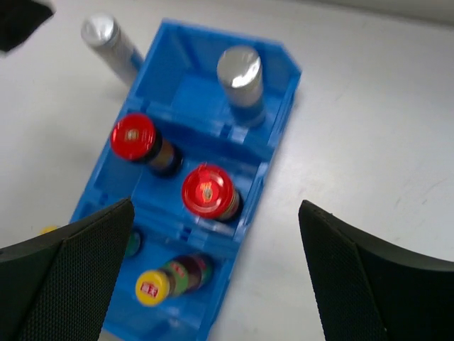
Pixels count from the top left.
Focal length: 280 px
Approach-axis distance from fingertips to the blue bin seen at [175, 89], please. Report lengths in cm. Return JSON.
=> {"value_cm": 38.5}
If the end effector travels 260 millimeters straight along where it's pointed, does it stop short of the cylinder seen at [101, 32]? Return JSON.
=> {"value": true}
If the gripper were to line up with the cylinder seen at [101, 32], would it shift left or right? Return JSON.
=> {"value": "left"}
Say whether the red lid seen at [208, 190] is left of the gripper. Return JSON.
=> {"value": true}
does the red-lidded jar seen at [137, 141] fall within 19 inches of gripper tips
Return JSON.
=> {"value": true}
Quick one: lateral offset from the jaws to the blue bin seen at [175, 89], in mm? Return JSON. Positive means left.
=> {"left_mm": 96}
